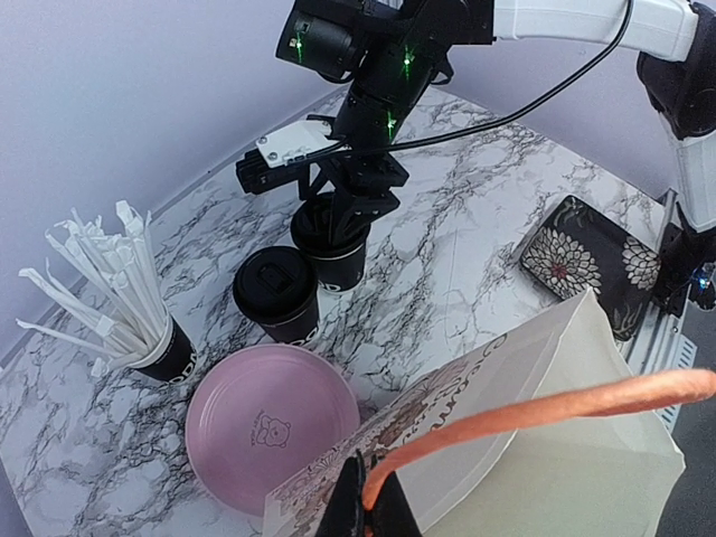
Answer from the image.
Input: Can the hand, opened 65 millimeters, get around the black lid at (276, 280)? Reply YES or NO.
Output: NO.
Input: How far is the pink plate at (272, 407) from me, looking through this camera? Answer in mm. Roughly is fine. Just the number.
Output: 407
